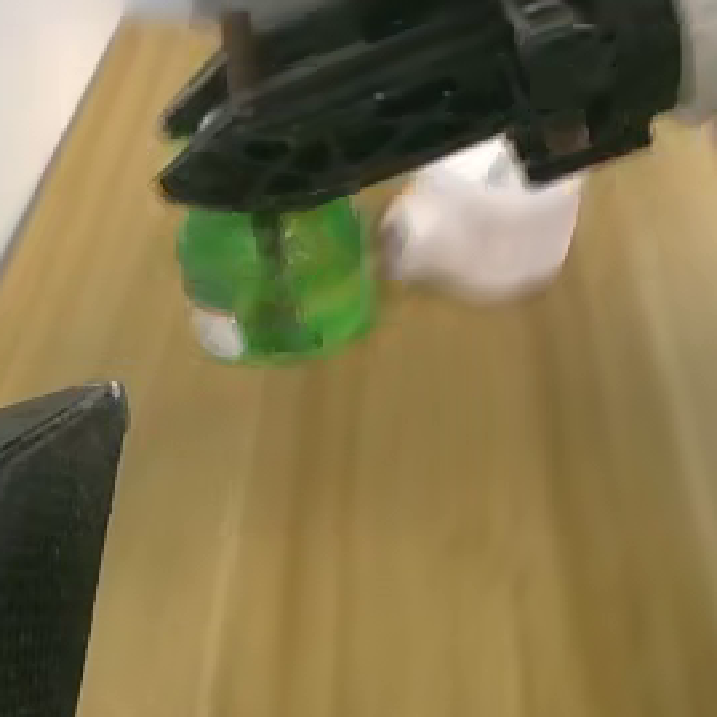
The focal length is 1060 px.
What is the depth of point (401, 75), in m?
0.193
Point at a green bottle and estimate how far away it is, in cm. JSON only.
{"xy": [281, 289], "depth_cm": 23.5}
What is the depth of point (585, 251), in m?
0.421
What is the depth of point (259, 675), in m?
0.273
